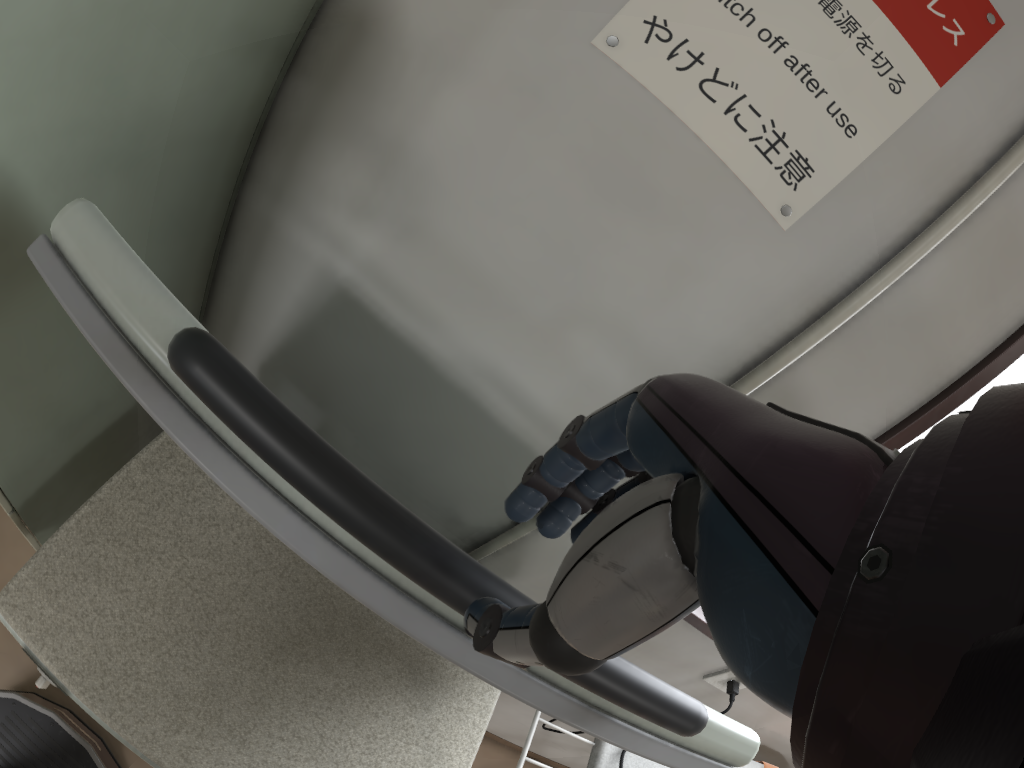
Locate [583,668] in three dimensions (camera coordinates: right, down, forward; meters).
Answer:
(0.014, 0.057, 0.083)

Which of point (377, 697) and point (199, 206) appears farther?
point (377, 697)

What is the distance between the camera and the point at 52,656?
26.4cm

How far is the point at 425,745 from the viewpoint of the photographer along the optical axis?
1.530 feet

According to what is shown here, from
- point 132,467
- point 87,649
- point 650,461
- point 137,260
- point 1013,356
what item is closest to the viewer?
point 650,461

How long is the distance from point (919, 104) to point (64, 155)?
63.5 centimetres

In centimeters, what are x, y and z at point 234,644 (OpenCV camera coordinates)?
(-30.8, 29.0, 41.3)

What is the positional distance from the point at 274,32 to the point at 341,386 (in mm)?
410

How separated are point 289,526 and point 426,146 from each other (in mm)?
330

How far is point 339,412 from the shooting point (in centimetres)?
59.6

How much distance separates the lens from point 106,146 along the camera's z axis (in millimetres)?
239

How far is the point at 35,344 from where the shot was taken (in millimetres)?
286

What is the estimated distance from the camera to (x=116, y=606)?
346 millimetres

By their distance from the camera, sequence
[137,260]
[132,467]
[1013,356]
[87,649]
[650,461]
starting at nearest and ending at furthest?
[650,461]
[137,260]
[1013,356]
[87,649]
[132,467]

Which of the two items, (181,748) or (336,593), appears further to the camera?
(336,593)

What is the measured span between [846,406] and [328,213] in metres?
0.547

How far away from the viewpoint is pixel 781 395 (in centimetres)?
39.6

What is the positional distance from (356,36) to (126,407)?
1.876 ft

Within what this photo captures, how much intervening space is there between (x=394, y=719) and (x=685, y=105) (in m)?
0.694

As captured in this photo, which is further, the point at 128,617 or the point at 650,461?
the point at 128,617

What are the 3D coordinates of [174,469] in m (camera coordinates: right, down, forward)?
(-0.415, 0.105, 0.479)

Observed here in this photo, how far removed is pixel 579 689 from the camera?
218mm

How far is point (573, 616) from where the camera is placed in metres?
0.080
